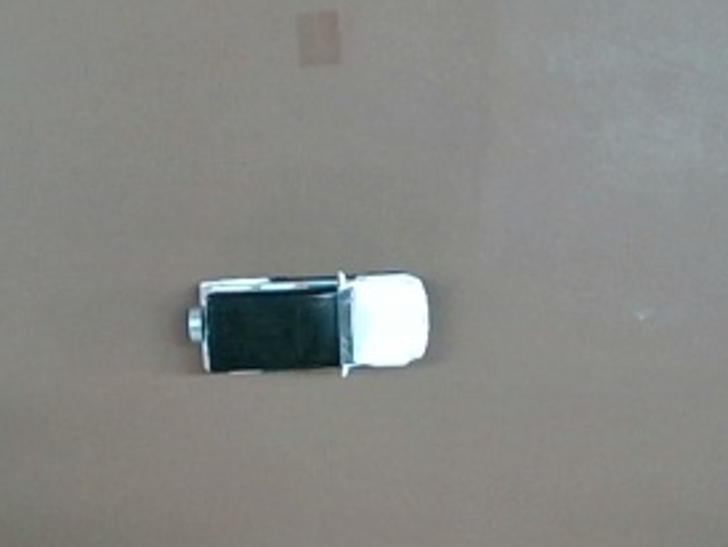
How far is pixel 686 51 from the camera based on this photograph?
23.55 inches

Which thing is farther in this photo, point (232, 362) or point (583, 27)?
point (583, 27)

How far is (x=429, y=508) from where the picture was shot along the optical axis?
0.604 meters

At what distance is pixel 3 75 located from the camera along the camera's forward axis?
57.4 centimetres

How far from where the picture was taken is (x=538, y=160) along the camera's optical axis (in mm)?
597

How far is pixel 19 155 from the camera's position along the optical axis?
0.577m

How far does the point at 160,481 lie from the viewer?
593 millimetres

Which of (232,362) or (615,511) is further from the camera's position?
(615,511)

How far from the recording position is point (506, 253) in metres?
0.599

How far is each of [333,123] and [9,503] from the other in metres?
0.288

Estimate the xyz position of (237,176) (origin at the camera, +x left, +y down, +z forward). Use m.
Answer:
(0.072, -0.054, 0.587)

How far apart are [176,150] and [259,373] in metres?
0.135

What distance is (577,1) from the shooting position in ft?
1.944

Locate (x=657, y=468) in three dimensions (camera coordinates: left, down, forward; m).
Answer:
(-0.175, 0.117, 0.611)

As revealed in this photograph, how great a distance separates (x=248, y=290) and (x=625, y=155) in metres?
0.231

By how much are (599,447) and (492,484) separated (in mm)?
67

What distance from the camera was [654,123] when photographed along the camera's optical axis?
23.60 inches

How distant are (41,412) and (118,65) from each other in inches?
7.97

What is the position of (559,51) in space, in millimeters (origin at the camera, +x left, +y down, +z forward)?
(-111, -125, 594)

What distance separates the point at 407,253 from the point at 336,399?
0.309 feet
